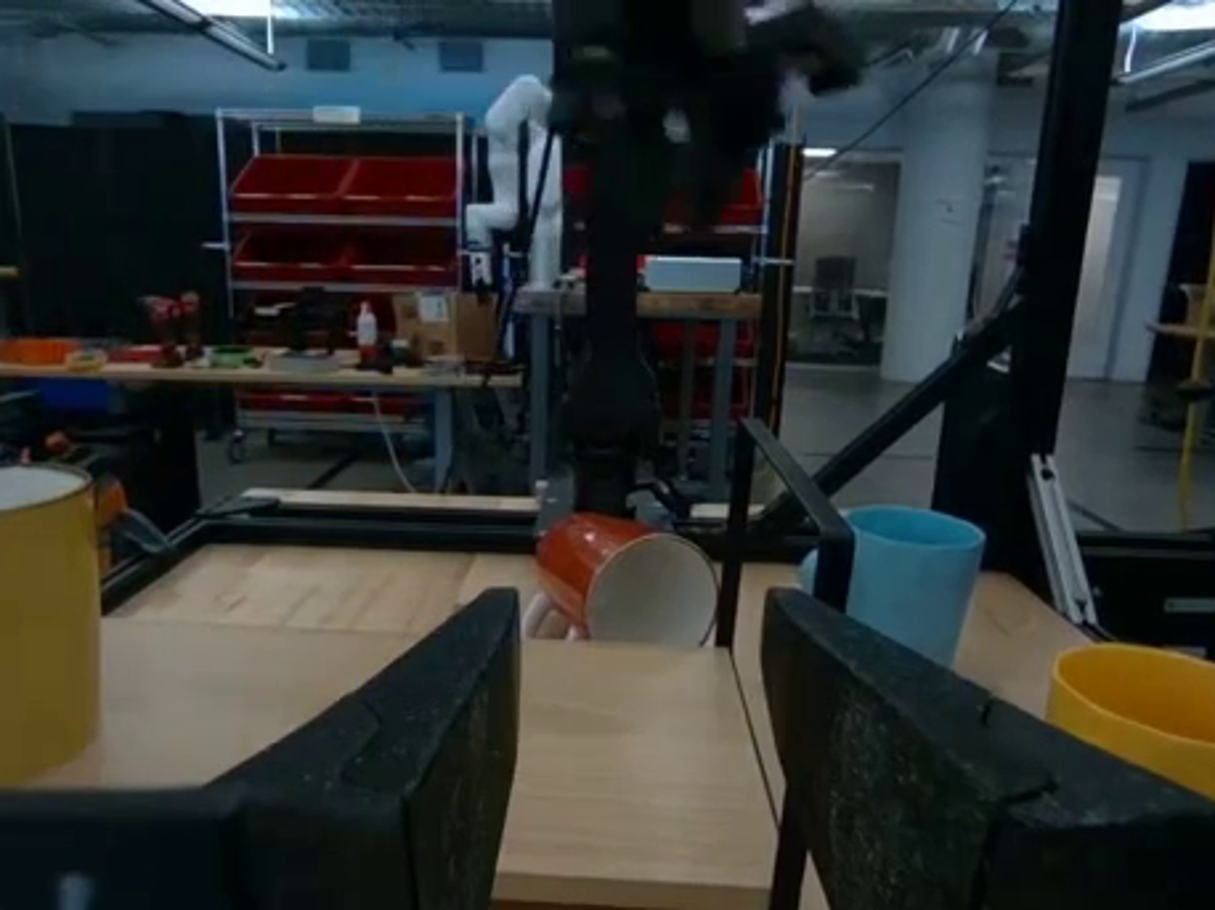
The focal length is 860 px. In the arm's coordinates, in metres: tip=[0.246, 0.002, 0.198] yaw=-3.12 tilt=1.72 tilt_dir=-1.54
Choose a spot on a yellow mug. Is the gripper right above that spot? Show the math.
Yellow mug: at (1184, 715)
Where the gripper would land: below the image
Error right in the image ≈ 0.256 m
Error up in the image ≈ 0.238 m
Image right, in the arm's axes = (cos(yaw), sin(yaw)) = (cos(-3.12), sin(-3.12)) = (-1.000, -0.022)
Image up, in the arm's axes = (-sin(yaw), cos(yaw)) = (0.022, -1.000)
Move = error right × image right + error up × image up = 0.256 × (-1.000, -0.022) + 0.238 × (0.022, -1.000) = (-0.251, -0.244) m
Target = tip + move = (0.246, 0.002) + (-0.251, -0.244) = (-0.005, -0.242) m
Distance to move = √((-0.251)² + (-0.244)²) = 0.350 m
Lined up (within 0.02 m)? 0.350 ≥ 0.02, so no
